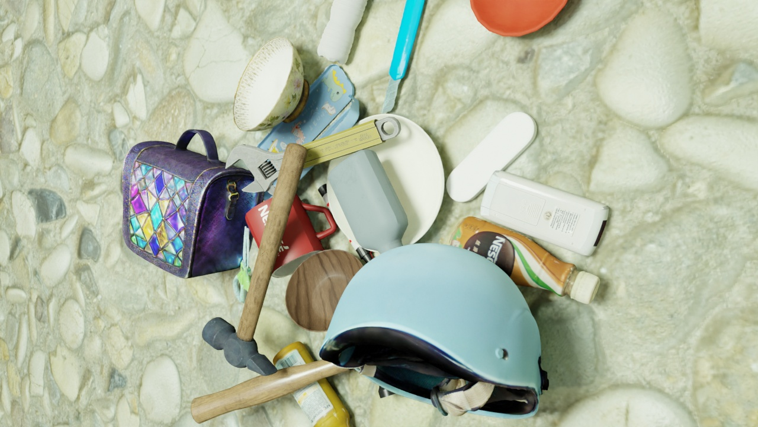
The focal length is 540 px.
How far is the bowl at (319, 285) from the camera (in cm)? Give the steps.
Edges: (341, 250), (298, 325)
True size across the line of sight ≈ 11.8 cm
Size in the image = √((341 - 298)² + (325 - 250)²) = 86 px
Depth = focal length × true size / size in the image = 540 × 11.8 / 86 = 74.1 cm
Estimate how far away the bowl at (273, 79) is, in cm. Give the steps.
Edges: (288, 40), (243, 130)
True size across the line of sight ≈ 14.8 cm
Size in the image = √((288 - 243)² + (130 - 40)²) = 101 px
Depth = focal length × true size / size in the image = 540 × 14.8 / 101 = 79.1 cm
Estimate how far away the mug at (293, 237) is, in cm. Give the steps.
Edges: (258, 246), (329, 210)
True size across the line of sight ≈ 11.7 cm
Size in the image = √((329 - 258)² + (246 - 210)²) = 80 px
Depth = focal length × true size / size in the image = 540 × 11.7 / 80 = 79.0 cm
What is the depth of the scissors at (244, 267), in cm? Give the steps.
Edges: (250, 231), (236, 297)
True size across the line of sight ≈ 10.7 cm
Size in the image = √((250 - 236)² + (297 - 231)²) = 67 px
Depth = focal length × true size / size in the image = 540 × 10.7 / 67 = 86.2 cm
